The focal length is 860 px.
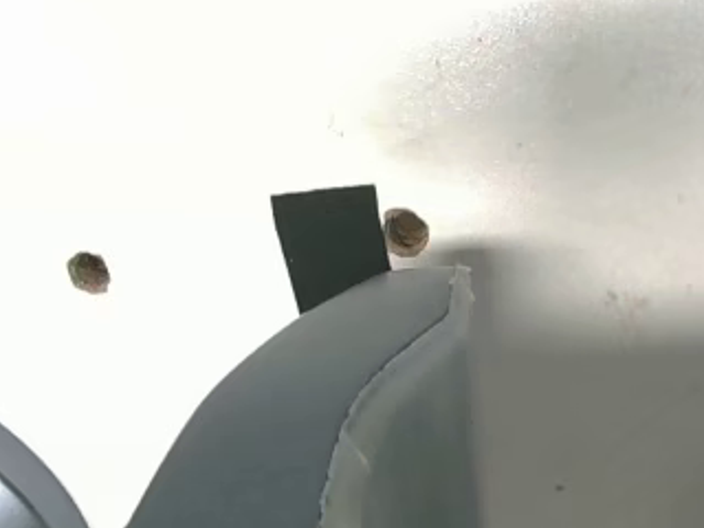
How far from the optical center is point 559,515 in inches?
6.96

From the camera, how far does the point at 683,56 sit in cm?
13.9

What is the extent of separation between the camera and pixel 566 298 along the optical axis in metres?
0.159

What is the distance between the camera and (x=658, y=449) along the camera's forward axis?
16.6 cm

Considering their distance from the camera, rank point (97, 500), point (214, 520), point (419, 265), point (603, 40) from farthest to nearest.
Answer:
point (97, 500) > point (419, 265) > point (603, 40) > point (214, 520)

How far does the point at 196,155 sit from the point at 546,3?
6.8 cm

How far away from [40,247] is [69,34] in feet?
0.139

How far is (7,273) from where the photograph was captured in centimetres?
18.3

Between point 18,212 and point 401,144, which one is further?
point 18,212

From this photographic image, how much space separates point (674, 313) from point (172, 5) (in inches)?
4.10

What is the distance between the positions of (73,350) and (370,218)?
2.82 inches

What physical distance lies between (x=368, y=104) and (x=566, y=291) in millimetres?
49

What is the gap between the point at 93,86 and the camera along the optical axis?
6.46 inches

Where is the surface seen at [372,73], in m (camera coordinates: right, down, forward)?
(0.004, -0.032, 0.152)

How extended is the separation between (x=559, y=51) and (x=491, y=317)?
0.050m

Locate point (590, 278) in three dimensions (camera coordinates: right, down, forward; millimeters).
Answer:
(44, 3, 156)

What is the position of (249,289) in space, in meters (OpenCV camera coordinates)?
(-0.019, 0.005, 0.172)

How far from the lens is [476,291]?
0.162 metres

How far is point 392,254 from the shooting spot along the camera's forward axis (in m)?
0.163

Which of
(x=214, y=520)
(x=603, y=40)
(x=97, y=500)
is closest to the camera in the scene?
(x=214, y=520)

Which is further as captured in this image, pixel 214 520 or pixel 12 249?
pixel 12 249

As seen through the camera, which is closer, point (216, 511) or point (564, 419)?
point (216, 511)

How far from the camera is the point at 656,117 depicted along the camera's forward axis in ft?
0.471
